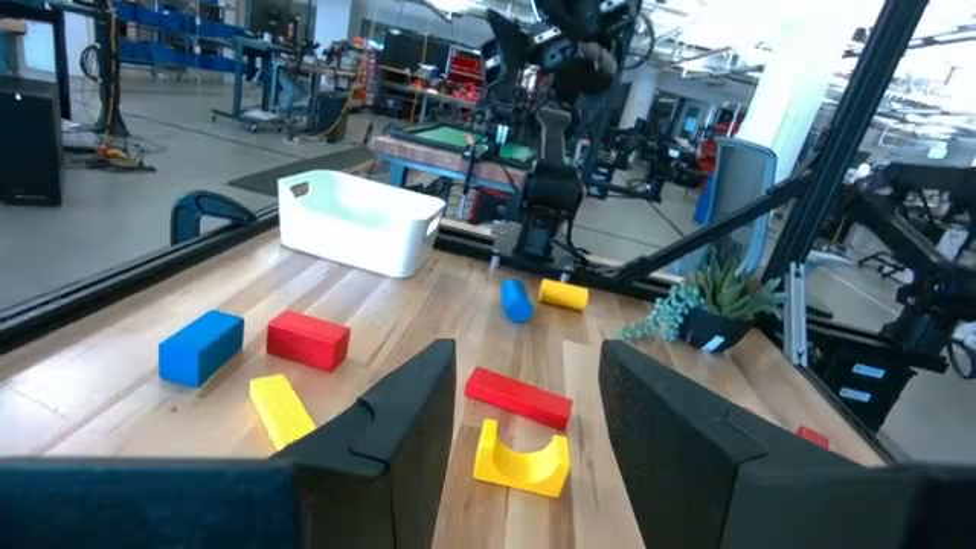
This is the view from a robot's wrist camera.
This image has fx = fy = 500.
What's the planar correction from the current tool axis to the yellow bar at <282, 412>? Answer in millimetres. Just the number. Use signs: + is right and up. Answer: (-153, -144)
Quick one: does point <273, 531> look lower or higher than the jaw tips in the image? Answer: Lower.
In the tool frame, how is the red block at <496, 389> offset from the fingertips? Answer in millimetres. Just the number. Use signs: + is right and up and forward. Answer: (-7, -175, 266)
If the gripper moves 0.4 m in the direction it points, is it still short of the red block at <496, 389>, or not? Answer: No.
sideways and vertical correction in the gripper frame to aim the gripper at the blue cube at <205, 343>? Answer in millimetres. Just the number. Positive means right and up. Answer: (-221, -112)
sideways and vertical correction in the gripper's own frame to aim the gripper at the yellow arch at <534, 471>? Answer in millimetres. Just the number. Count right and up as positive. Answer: (19, -187)
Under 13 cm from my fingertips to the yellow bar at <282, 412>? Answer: No.
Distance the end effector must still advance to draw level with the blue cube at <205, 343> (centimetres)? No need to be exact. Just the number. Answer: 23
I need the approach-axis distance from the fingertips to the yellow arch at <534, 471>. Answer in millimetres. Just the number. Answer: 180
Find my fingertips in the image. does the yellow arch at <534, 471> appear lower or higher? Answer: Lower.
